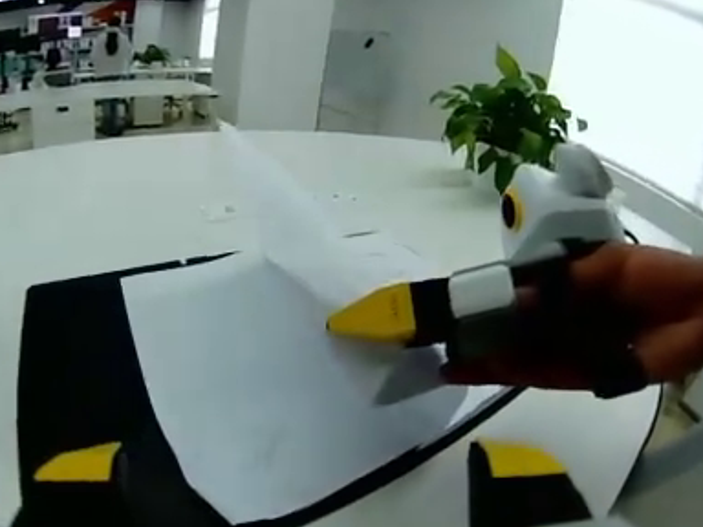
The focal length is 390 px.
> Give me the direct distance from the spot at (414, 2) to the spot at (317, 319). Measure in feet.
11.0
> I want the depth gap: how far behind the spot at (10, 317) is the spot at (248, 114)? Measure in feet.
8.1
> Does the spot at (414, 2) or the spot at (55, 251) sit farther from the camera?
spot at (414, 2)
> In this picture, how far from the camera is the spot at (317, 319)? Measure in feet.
1.2
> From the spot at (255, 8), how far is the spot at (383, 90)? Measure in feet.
4.5
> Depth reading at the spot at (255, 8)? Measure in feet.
7.5
